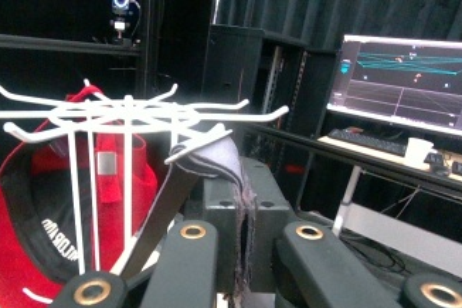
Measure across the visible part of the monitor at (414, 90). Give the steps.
True span ~ 34.7 cm
Edges: (409, 126), (423, 39)
Span in the image = sqrt((423 - 409)**2 + (126 - 39)**2) = 88 px
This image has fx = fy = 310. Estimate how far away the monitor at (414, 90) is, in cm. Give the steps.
Depth = focal length * true span / span in the image = 310 * 34.7 / 88 = 122.2 cm
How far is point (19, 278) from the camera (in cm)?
37.1
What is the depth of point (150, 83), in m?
1.548
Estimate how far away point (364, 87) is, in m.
1.384
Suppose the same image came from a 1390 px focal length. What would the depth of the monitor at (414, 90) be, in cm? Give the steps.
Depth = focal length * true span / span in the image = 1390 * 34.7 / 88 = 548.1 cm
